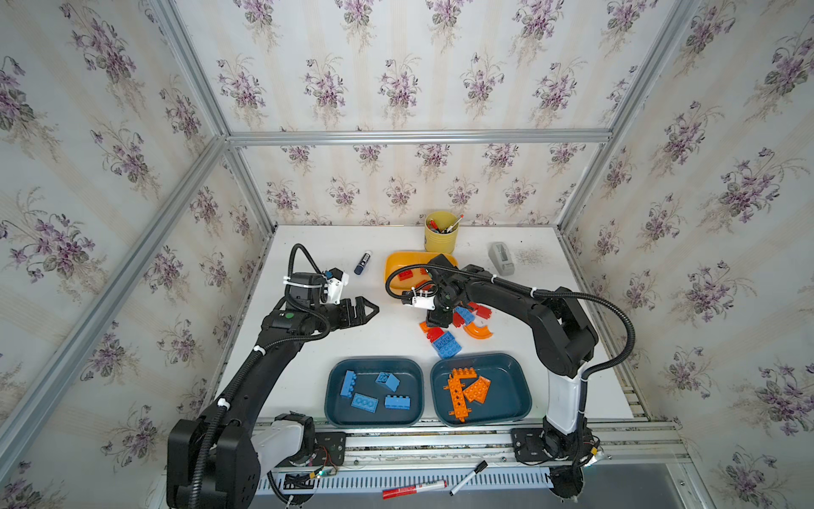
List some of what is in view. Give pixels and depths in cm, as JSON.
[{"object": "blue lego brick", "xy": [359, 401], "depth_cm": 80.6}, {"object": "blue lego brick flat", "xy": [347, 389], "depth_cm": 80.2}, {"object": "blue sloped lego brick", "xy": [390, 381], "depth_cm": 82.3}, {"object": "grey stapler", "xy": [498, 251], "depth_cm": 111.7}, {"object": "blue glue stick", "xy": [363, 261], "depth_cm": 109.9}, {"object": "yellow pen cup", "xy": [441, 227], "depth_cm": 110.1}]
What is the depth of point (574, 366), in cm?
51.3
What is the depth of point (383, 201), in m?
1.19
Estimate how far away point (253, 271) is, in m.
1.14
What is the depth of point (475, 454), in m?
0.74
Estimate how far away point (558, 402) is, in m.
0.61
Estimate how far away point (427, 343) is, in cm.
91.8
